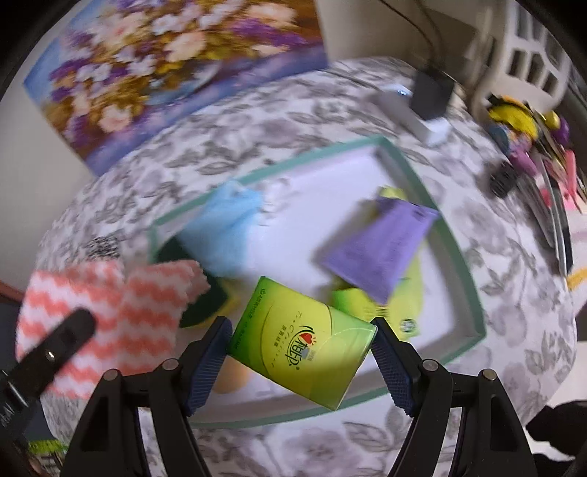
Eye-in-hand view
[request] Tell me how far into the scene the tray seen at (x=440, y=235) sits, measured from the camera. Roughly is fine.
[reply] 0.18 metres, roughly.
[request] Tell me how far into the scene point (x=430, y=239) sits, measured from the camera. Roughly is fine.
[reply] 0.19 metres, roughly.
[request] Tell me how far into the scene the purple packet seen at (x=382, y=250) sits, measured from the camera. Roughly is fine.
[reply] 0.16 metres, roughly.
[request] Tell me how far into the scene the green tissue pack seen at (x=301, y=341) sits, measured from the camera. Roughly is fine.
[reply] 0.10 metres, roughly.
[request] Tell me how far into the scene the blue cloth seen at (x=224, y=228) sits, measured from the camera. Roughly is fine.
[reply] 0.17 metres, roughly.
